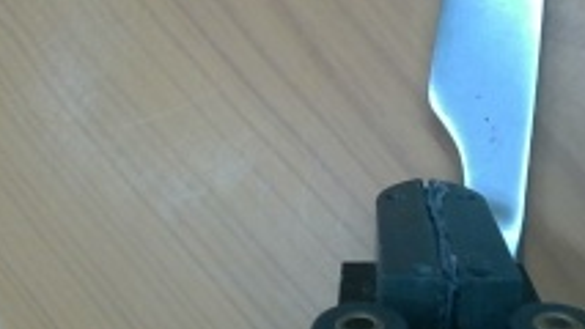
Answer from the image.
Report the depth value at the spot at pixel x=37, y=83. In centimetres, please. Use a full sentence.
The z-distance from the camera to the spot at pixel x=37, y=83 is 17.2 centimetres.
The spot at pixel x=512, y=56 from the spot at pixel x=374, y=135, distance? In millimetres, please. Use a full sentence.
Between the spot at pixel x=512, y=56 and the spot at pixel x=374, y=135, the distance is 32 millimetres.
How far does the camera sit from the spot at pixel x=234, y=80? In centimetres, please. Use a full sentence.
The estimated depth of the spot at pixel x=234, y=80 from the camera is 14.6 centimetres.
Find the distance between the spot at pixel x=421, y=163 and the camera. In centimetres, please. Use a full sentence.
The camera is separated from the spot at pixel x=421, y=163 by 11.9 centimetres.
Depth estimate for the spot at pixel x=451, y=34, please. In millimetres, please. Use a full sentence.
The spot at pixel x=451, y=34 appears at a camera distance of 122 millimetres.
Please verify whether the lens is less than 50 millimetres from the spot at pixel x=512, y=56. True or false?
False.
